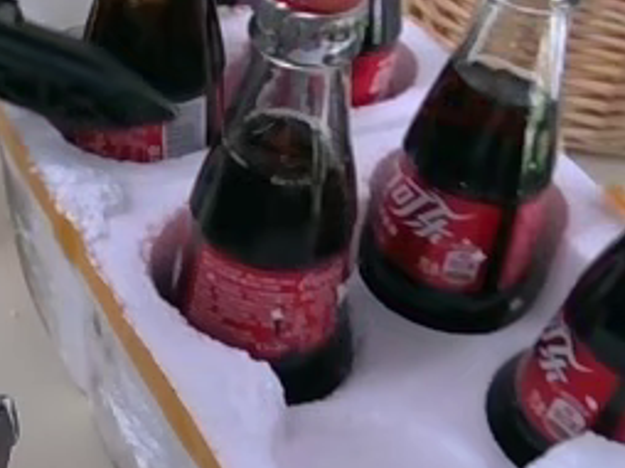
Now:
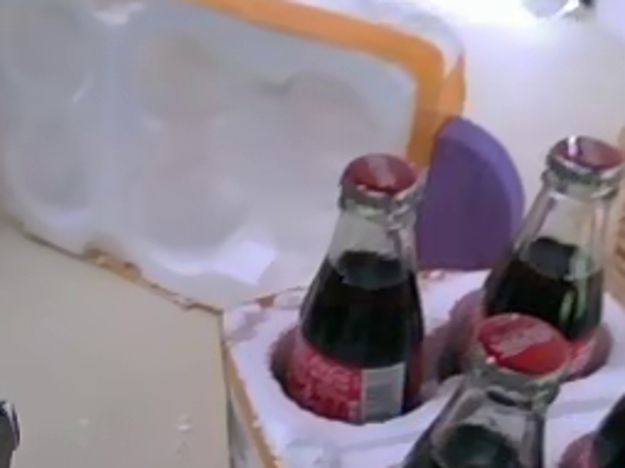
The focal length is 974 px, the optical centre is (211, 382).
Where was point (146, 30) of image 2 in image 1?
out of view
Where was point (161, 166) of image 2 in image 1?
out of view
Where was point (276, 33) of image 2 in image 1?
out of view
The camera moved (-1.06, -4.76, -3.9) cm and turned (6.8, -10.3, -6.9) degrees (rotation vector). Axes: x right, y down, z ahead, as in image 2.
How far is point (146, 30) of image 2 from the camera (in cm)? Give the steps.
In image 1: out of view, so can't triangulate
Depth by eye ≈ 47.7 cm
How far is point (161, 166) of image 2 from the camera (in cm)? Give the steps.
In image 1: out of view, so can't triangulate
Depth by eye ≈ 51.7 cm
